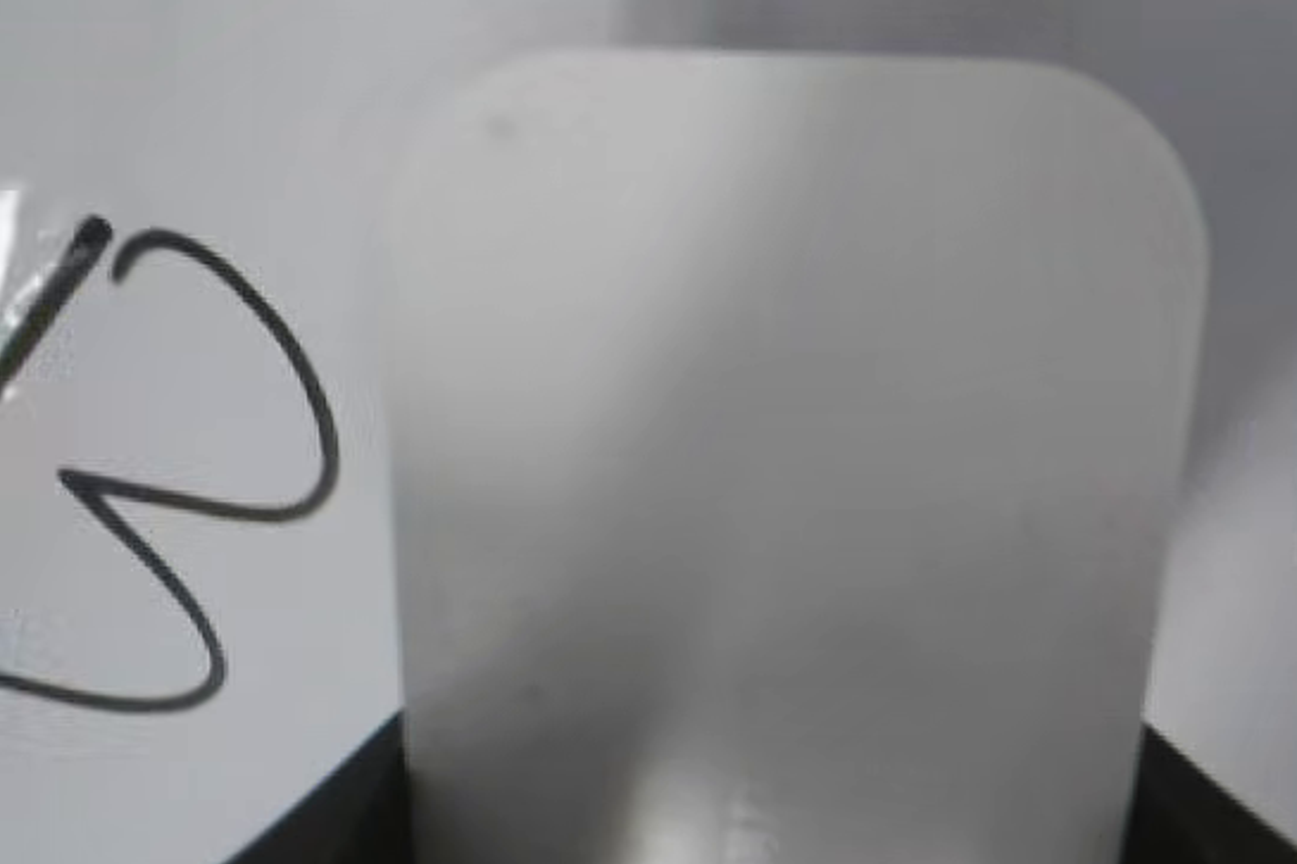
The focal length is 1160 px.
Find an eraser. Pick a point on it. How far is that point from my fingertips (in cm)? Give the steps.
Where the fingertips would meet: pixel (753, 772), depth ~ 12.1 cm
Eraser: pixel (796, 598), depth ~ 9.2 cm
Ahead = object depth - fingertip depth = 9.2 - 12.1 = -2.9 cm
Right of the fingertips ~ 0.4 cm
Down from the fingertips ~ -2.0 cm
Distance = sqrt(ahead**2 + right**2 + down**2) = sqrt((-2.9)**2 + 0.4**2 + (-2.0)**2) = 3.5 cm
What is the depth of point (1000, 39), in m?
0.143
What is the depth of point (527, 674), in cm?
9.5
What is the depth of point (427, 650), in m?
0.095
